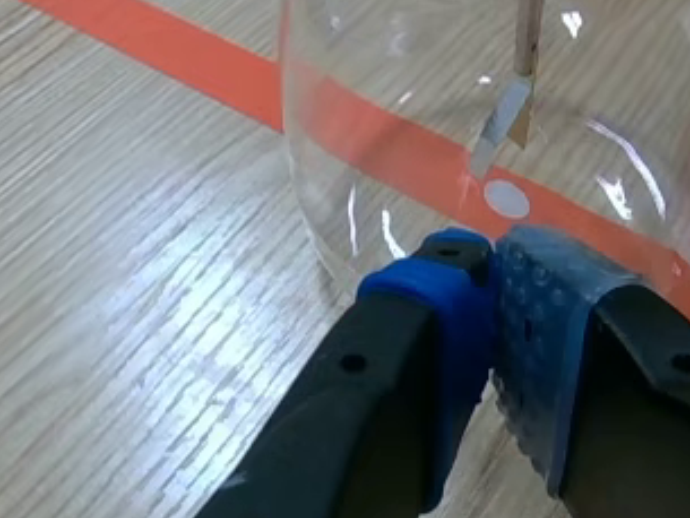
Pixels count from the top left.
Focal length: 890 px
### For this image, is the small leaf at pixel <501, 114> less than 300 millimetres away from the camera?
Yes

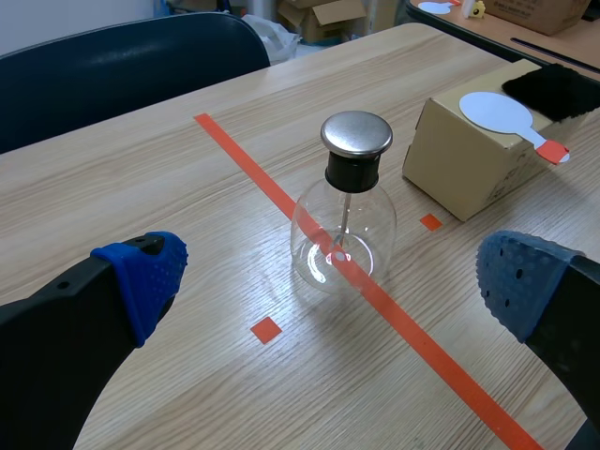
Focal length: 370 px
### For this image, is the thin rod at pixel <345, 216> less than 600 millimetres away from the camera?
Yes

